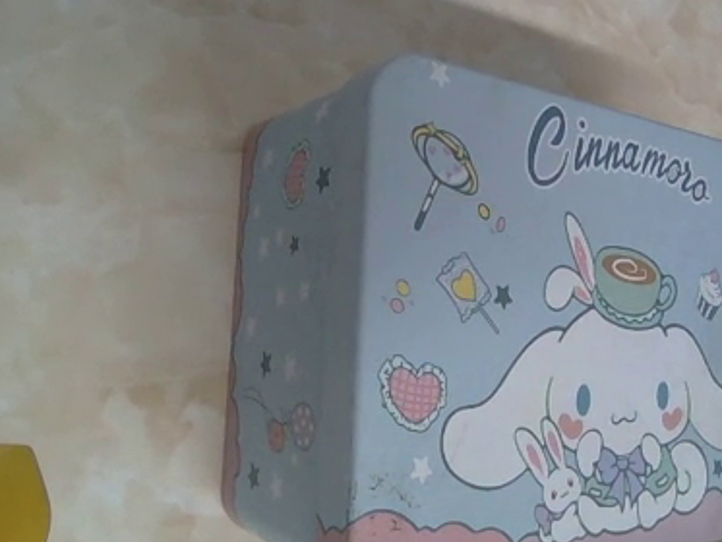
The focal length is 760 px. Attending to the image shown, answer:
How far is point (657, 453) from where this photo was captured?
0.220 m

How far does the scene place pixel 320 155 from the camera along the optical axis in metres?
0.192

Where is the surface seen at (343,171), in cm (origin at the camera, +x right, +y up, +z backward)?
(-0.4, 2.4, -17.9)

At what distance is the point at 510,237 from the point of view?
0.626ft

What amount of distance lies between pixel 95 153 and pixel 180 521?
105 millimetres

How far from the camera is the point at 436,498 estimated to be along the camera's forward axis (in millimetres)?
177

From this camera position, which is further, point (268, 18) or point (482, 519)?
point (268, 18)

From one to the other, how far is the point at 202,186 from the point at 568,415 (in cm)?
12.2

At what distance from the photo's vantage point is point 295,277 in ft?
0.649

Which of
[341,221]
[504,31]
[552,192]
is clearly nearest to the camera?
[341,221]

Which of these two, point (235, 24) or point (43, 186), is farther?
point (235, 24)

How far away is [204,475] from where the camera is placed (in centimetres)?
22.6

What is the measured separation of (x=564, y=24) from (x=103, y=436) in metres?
0.239

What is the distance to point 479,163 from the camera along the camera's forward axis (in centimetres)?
18.6

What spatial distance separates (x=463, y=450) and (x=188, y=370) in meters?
0.086

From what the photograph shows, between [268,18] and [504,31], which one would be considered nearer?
[268,18]

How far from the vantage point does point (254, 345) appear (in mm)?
217

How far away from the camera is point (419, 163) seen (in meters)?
0.177

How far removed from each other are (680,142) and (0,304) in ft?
0.655

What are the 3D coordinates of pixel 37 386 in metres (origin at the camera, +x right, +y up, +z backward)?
(-0.082, -0.029, -0.203)

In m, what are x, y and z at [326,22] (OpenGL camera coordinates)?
(-0.012, 0.083, -0.252)

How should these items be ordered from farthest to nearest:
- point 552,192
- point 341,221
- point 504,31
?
point 504,31 → point 552,192 → point 341,221

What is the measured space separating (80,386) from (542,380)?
0.398ft
